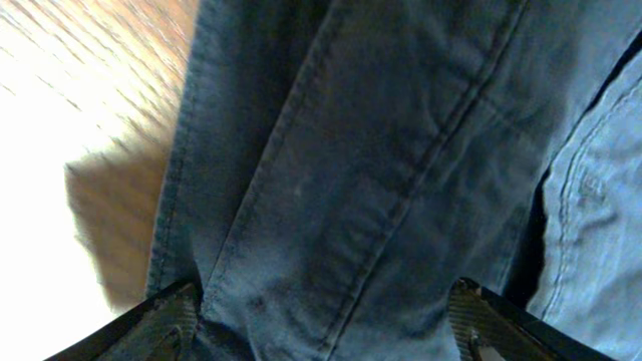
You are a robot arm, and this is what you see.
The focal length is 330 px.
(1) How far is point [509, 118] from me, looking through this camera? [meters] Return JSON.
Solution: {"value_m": 0.118}
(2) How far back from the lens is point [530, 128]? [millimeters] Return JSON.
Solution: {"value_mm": 123}
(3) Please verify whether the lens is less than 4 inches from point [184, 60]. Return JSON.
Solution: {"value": true}
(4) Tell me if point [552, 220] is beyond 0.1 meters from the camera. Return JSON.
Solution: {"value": true}
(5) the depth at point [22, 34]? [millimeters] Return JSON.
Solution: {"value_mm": 64}
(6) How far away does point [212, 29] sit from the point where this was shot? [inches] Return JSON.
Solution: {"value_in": 3.0}
